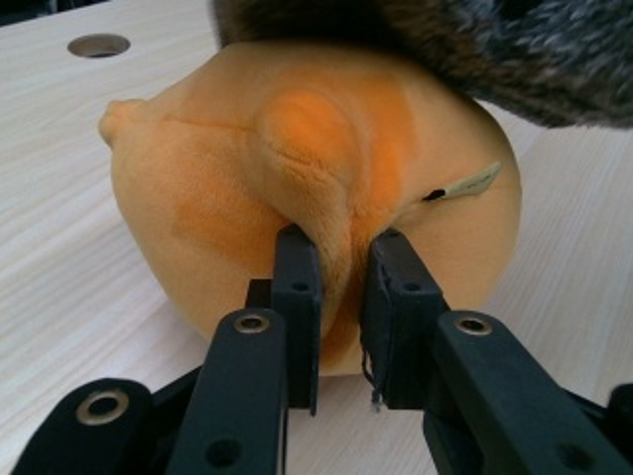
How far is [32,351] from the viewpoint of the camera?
0.168 metres

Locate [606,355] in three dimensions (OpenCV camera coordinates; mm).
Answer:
(133, 54, 200)

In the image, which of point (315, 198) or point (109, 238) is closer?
point (315, 198)

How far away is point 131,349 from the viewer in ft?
0.569

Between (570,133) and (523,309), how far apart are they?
0.645ft

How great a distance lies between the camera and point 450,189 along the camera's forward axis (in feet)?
0.326

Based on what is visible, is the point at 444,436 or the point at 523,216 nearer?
the point at 444,436

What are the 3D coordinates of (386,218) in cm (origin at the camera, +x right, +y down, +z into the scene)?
(1.5, -0.4, 9.3)

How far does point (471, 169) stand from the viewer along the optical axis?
0.336 feet

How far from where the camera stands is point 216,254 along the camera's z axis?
0.104m

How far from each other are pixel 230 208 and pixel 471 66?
65 mm

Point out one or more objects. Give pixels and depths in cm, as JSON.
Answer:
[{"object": "orange plush ball", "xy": [317, 189], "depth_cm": 8.5}]

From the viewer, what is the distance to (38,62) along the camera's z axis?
1.081 ft

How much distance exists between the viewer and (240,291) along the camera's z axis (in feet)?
0.353

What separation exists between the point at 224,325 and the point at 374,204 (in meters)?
0.041

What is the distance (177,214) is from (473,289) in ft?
0.265

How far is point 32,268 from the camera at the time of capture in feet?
0.639

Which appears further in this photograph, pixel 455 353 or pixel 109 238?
pixel 109 238
